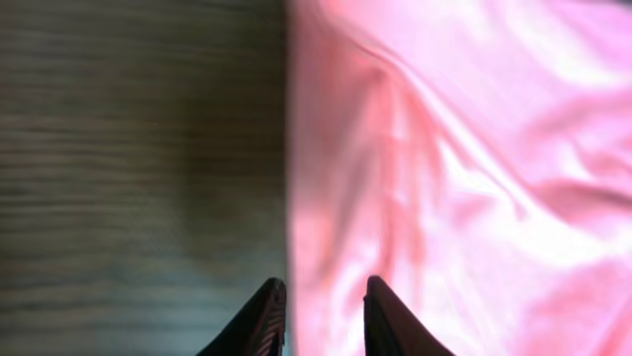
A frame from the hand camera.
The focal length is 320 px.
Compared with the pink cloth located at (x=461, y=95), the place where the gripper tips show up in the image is lower.
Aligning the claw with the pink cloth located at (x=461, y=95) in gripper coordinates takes 7.8 centimetres right and 3.6 centimetres up.
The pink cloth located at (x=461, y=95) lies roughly 13.5 centimetres from the fingertips.
